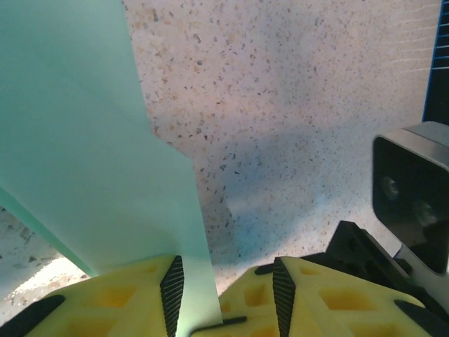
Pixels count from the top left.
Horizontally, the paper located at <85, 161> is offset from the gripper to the left.
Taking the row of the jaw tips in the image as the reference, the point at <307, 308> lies below it.
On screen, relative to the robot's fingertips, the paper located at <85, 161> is higher.
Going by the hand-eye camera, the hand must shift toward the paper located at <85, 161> up.
